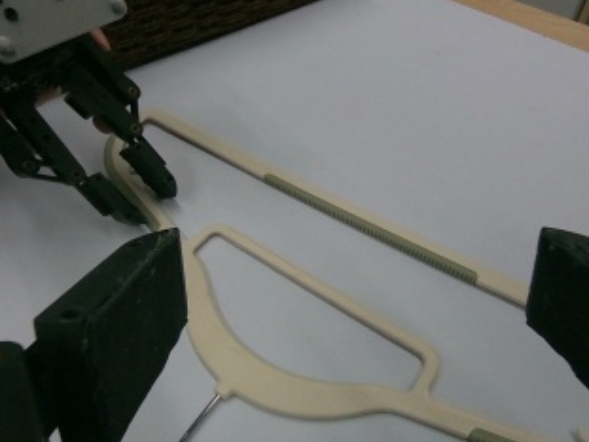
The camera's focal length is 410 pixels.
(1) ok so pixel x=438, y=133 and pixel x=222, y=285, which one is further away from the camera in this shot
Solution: Pixel x=438, y=133
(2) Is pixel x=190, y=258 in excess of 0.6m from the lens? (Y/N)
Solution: N
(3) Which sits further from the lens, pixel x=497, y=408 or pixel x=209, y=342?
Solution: Pixel x=209, y=342
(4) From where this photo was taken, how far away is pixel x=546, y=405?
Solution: 0.176m
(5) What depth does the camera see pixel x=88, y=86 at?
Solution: 0.243m
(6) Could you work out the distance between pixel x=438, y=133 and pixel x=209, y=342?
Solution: 0.216m
